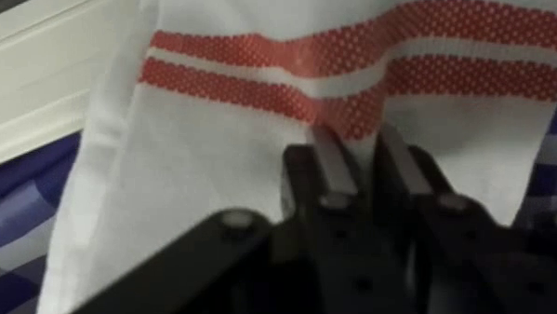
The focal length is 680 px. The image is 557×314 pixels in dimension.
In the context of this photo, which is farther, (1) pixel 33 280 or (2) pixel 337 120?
(1) pixel 33 280

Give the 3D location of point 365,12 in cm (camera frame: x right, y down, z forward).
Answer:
(2.1, -3.4, 16.2)

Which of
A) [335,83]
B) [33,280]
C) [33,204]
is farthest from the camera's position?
[33,280]

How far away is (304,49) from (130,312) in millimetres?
85

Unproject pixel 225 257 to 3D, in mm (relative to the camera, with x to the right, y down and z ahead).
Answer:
(-9, 16, 114)

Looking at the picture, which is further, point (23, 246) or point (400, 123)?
point (23, 246)

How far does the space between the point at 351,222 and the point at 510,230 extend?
2.8 centimetres

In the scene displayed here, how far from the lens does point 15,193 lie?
27.0 centimetres

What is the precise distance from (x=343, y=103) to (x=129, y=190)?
60 millimetres

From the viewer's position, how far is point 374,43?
0.537 feet

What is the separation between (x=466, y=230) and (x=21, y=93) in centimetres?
18.2

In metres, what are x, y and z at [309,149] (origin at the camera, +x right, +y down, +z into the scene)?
(0.007, -0.002, 0.159)

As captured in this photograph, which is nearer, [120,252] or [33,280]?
[120,252]

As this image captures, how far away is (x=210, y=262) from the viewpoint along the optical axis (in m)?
0.11

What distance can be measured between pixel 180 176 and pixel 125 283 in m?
0.07

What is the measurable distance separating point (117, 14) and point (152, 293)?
0.559 feet

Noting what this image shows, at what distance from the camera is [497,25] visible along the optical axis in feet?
0.56

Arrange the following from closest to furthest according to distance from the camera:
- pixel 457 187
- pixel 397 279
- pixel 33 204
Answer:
pixel 397 279, pixel 457 187, pixel 33 204

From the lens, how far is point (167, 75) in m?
0.18

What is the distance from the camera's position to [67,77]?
0.24m

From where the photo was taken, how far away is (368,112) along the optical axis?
6.51 inches

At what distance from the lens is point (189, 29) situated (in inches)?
7.06

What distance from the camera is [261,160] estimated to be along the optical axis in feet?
0.57
